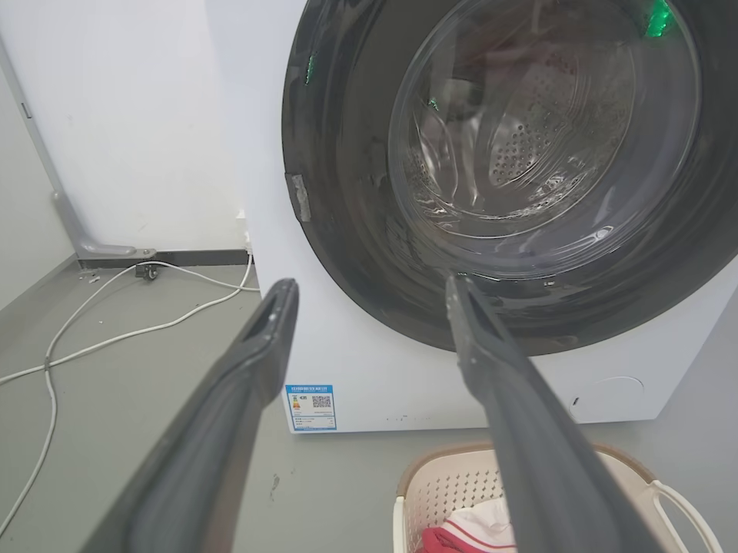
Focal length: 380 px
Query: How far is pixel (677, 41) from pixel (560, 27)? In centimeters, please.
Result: 10.4 centimeters
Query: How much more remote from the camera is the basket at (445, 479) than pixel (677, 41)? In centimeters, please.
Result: 17.6 centimeters
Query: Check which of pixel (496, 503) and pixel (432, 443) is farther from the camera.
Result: pixel (432, 443)
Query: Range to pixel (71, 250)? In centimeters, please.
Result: 107.5 centimeters
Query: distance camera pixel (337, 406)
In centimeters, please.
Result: 58.8 centimeters
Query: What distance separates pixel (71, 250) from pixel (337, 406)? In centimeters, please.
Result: 97.3 centimeters
